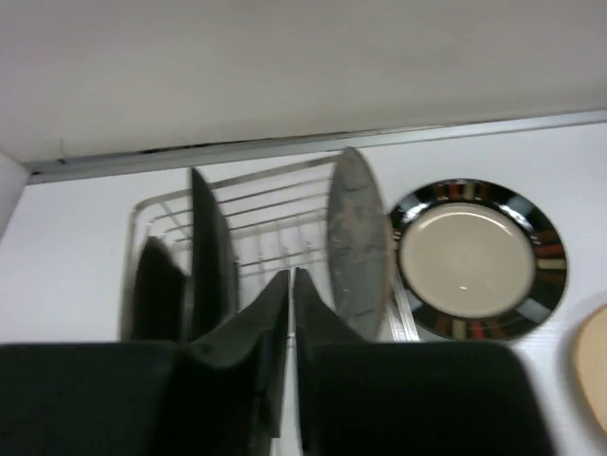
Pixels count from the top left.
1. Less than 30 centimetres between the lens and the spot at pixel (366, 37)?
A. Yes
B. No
B
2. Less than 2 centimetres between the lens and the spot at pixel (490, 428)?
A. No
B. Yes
A
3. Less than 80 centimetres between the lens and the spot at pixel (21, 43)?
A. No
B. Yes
B
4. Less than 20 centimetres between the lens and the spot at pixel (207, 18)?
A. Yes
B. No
B
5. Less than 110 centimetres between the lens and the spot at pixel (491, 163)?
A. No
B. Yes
B
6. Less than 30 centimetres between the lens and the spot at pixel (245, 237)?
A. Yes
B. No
B
